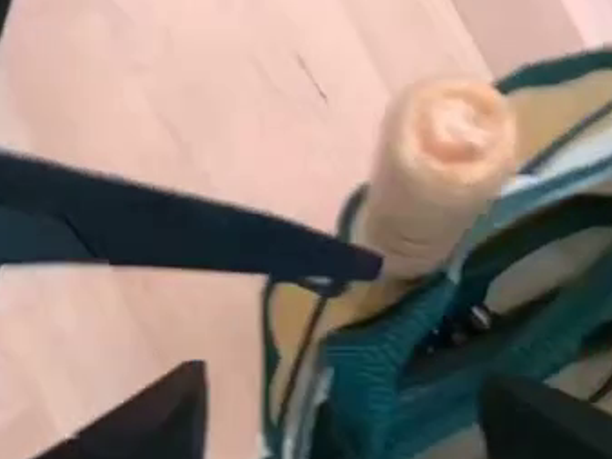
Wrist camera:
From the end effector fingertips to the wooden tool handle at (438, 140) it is 2 in.
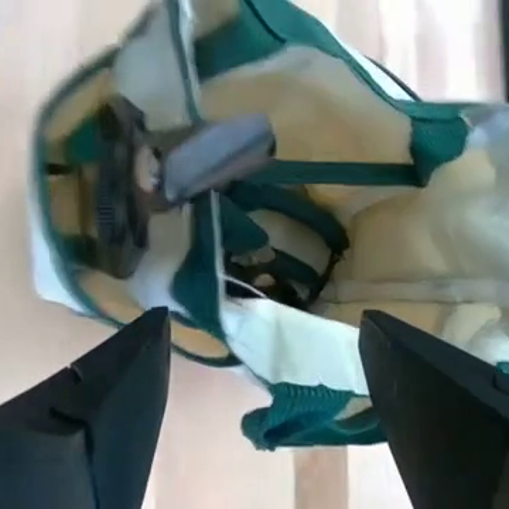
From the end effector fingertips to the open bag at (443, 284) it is 5 in.
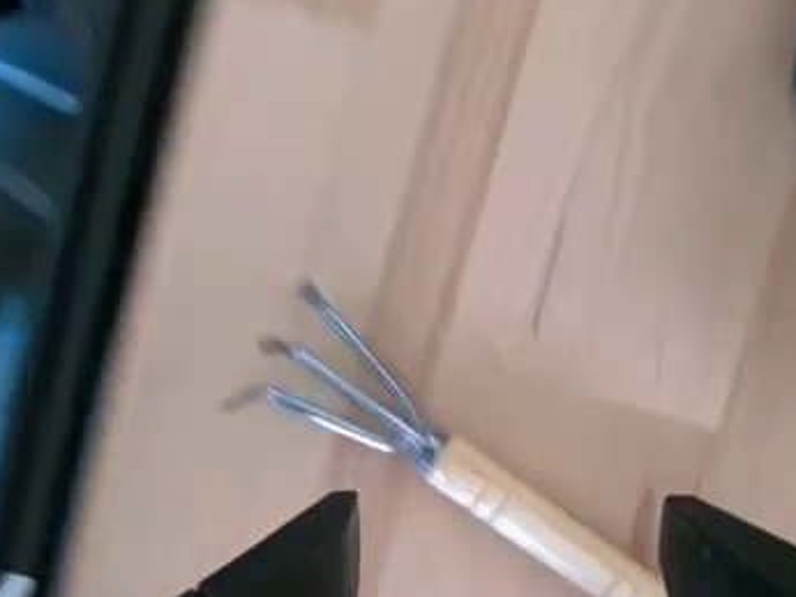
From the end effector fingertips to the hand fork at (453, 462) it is 5 in.
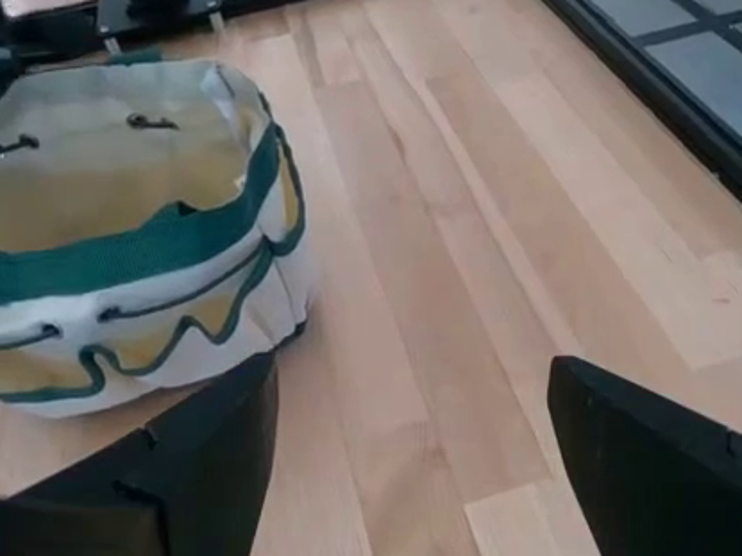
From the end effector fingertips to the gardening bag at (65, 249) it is 7 in.
